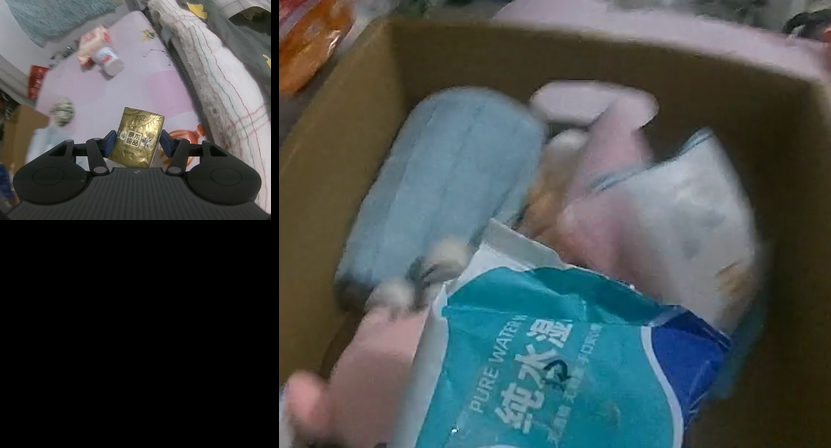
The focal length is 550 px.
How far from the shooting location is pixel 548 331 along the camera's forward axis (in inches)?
5.20

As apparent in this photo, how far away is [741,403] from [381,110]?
28.3 centimetres

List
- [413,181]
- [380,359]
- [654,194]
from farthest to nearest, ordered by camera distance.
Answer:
1. [413,181]
2. [654,194]
3. [380,359]

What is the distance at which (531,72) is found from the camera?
1.160ft

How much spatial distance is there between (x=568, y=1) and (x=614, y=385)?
603 mm

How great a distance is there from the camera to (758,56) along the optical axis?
0.585m

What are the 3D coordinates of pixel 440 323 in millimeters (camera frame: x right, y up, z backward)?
(-28, -24, -134)

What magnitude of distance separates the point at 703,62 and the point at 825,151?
9.1cm

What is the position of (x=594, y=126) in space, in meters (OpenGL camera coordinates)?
(0.024, 0.059, -0.334)

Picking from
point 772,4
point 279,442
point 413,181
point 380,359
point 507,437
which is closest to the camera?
point 507,437

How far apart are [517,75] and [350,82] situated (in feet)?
0.350

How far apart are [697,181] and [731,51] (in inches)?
14.10

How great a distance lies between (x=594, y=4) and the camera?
0.639m

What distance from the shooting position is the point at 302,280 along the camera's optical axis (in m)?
0.263

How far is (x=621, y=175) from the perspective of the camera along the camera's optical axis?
0.957 ft

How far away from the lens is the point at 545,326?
0.435 feet

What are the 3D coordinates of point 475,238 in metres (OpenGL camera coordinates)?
(-0.045, -0.008, -0.318)

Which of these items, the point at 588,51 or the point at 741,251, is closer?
the point at 741,251

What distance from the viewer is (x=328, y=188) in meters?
0.291

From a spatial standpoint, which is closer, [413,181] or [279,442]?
[279,442]

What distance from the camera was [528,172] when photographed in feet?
1.154

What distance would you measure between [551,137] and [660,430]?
27.4 centimetres

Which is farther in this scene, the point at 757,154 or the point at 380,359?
the point at 757,154
